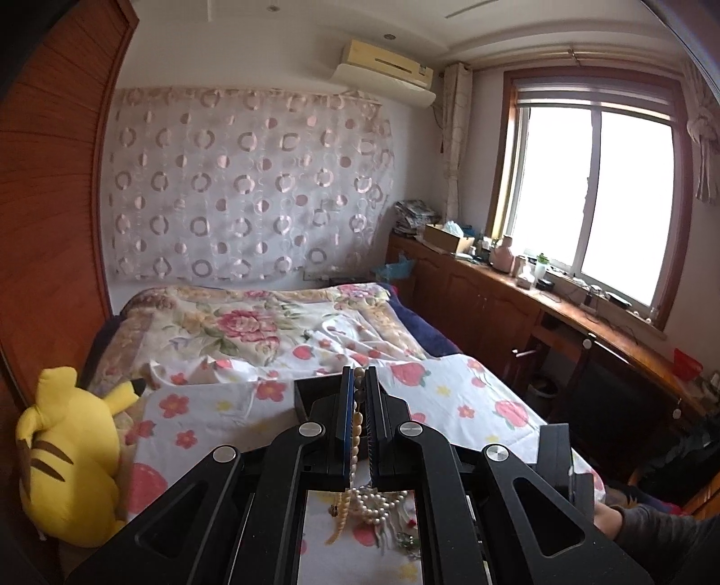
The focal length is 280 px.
1. Which is closer to where the photo was taken from, the spot at (357, 281) or the spot at (552, 378)?
(A) the spot at (552, 378)
(B) the spot at (357, 281)
(A)
2. Looking at this photo, what's the depth of the spot at (512, 266)?
(A) 5.4 ft
(B) 3.5 ft
(C) 8.1 ft
(D) 2.3 ft
(A)
3. Distance between the spot at (558, 226) and the spot at (153, 129) please
(A) 9.6 ft
(B) 14.9 ft
(A)
4. If I drew a straight line from the spot at (552, 378) to the spot at (502, 296), how long would it be?
(A) 2.2 ft
(B) 1.5 ft
(A)
5. Find the distance between the spot at (512, 266) and the spot at (506, 301).
(A) 5.5 ft
(B) 11.9 ft
(C) 1.2 ft
(D) 2.5 ft
(C)
6. Camera-to-spot at (153, 129) range?
(A) 2.0 ft
(B) 4.0 ft
(B)
7. Please report the distance between the lens and the spot at (506, 301).
(A) 4.7 ft
(B) 2.7 ft
(A)
8. What depth does the camera see the spot at (502, 296) at?
(A) 3.1 ft
(B) 4.8 ft
(B)
